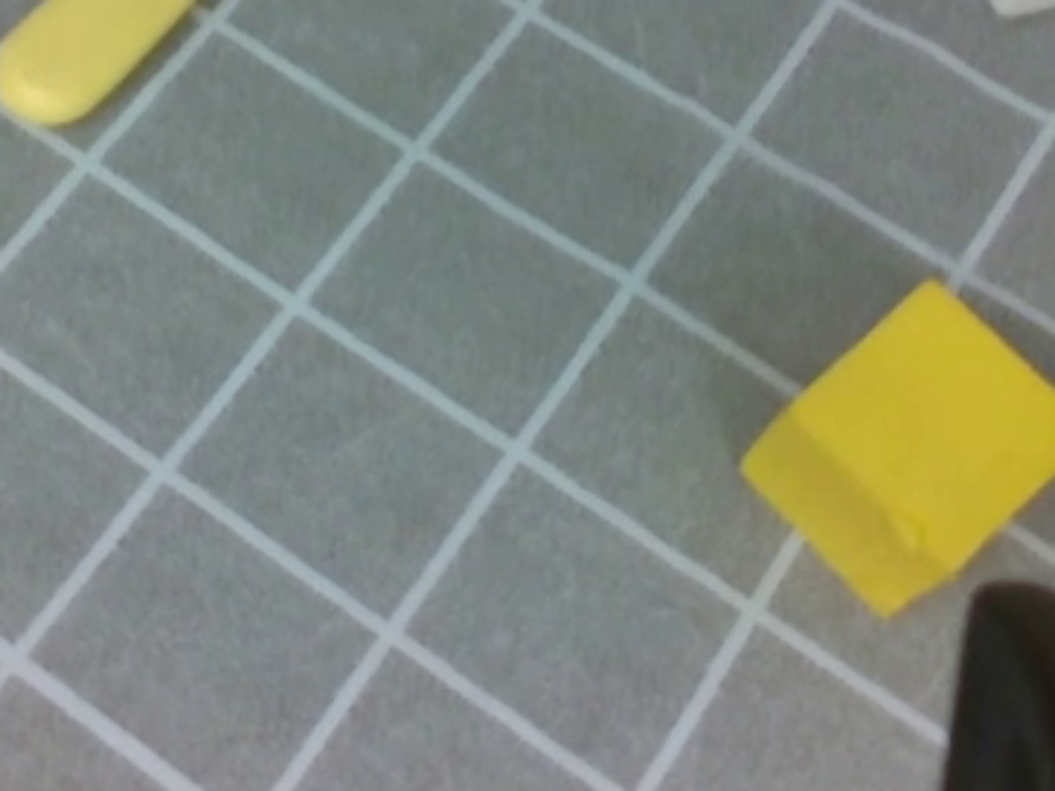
- I'm about to grab the yellow cube at x=919, y=443. How wide is it?
Options: 51mm | 90mm
- 51mm
- What distance separates the yellow cube at x=919, y=443 from the camera?
Options: 463mm | 302mm | 709mm
- 302mm
